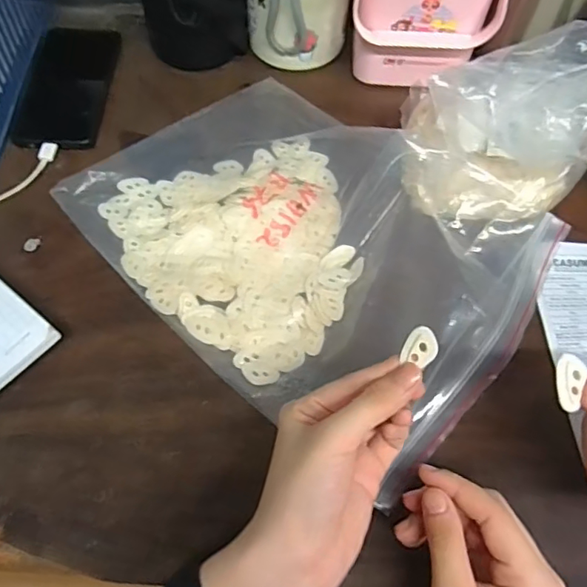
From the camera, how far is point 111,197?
45.9 centimetres

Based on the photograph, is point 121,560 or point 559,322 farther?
point 559,322

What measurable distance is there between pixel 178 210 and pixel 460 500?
1.009 feet

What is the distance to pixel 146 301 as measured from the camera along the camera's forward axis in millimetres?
402

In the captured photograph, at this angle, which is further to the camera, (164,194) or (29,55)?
(29,55)

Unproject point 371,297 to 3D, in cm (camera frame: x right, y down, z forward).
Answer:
(5.6, 0.3, 38.9)

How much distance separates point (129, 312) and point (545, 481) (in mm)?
313

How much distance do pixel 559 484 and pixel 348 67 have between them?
1.387 ft

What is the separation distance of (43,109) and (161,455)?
46.7cm

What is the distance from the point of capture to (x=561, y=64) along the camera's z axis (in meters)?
0.415

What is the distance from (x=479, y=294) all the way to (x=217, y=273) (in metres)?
0.187

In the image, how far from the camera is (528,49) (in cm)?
41.5

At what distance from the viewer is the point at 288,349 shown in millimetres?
389

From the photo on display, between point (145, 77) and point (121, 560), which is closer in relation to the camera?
point (121, 560)

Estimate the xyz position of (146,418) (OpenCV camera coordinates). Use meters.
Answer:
(-0.102, 0.087, 0.364)

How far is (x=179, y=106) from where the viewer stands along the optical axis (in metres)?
0.540

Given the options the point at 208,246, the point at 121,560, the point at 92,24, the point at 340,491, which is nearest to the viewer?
the point at 340,491

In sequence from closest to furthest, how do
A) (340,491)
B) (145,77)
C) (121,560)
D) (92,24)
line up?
(340,491), (121,560), (145,77), (92,24)

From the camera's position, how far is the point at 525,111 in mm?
425

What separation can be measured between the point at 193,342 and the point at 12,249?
6.92 inches

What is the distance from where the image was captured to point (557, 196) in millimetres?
459

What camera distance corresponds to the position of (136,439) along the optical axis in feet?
1.166

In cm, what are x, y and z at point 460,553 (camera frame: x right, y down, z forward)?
(8.5, 13.2, 26.8)
